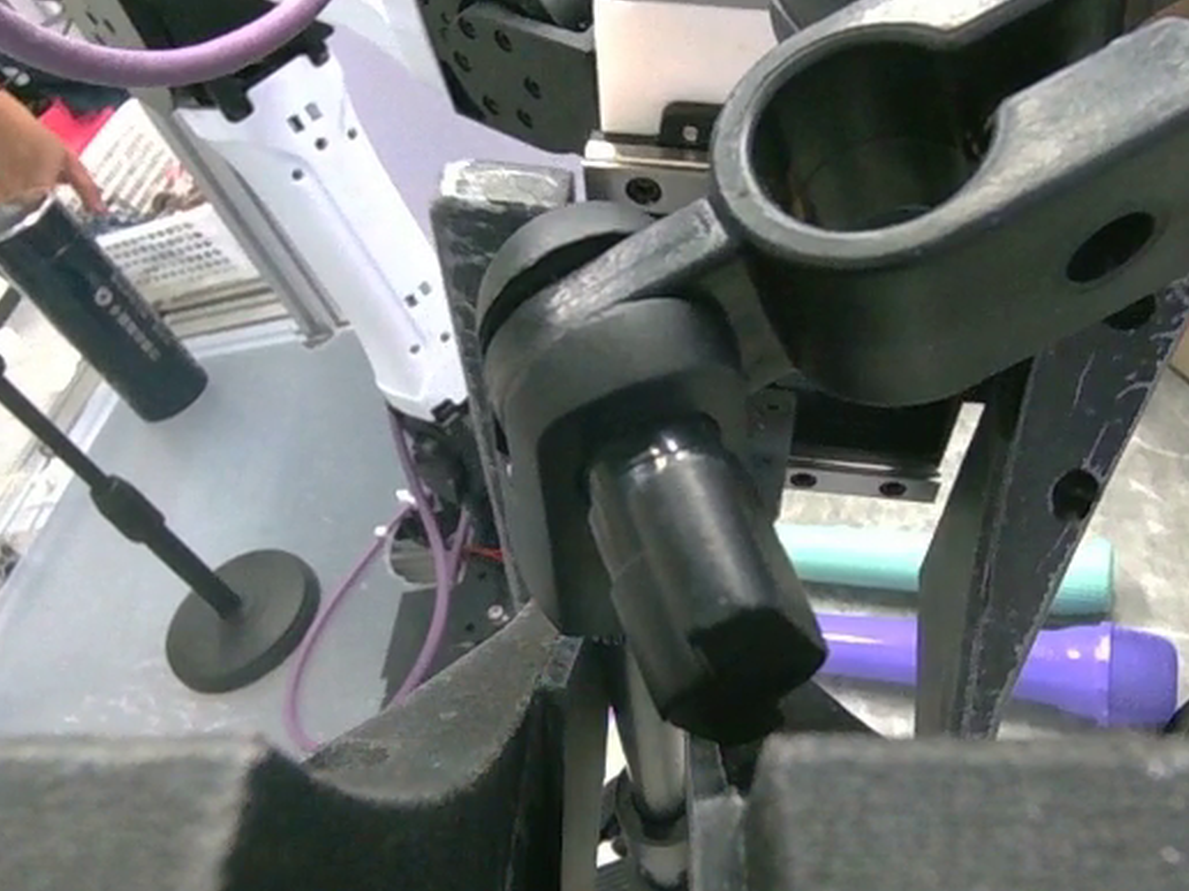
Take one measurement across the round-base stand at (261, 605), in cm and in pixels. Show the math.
Physical span ≈ 10.8 cm
Endpoints: (180, 680), (305, 565)
Apparent span = √((305 - 180)² + (680 - 565)²) = 170 px
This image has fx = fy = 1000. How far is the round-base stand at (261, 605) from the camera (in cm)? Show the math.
Distance from the camera = focal length × physical span / apparent span = 1000 × 10.8 / 170 = 63.5 cm
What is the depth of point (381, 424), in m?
0.809
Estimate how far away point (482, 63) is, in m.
0.263
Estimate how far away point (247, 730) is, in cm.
63.2
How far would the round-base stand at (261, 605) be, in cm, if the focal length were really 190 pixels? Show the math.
Distance from the camera = focal length × physical span / apparent span = 190 × 10.8 / 170 = 12.1 cm
